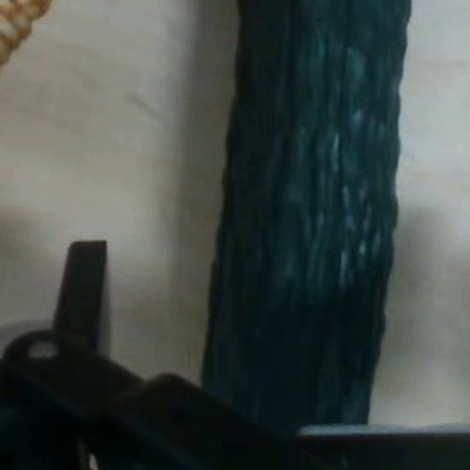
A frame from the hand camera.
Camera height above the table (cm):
23.1
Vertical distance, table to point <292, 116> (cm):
3.3
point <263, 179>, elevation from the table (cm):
3.1
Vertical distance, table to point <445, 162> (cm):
0.0
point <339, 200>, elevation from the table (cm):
3.5
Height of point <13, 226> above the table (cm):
0.0
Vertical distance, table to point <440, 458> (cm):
11.8
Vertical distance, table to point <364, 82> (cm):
3.4
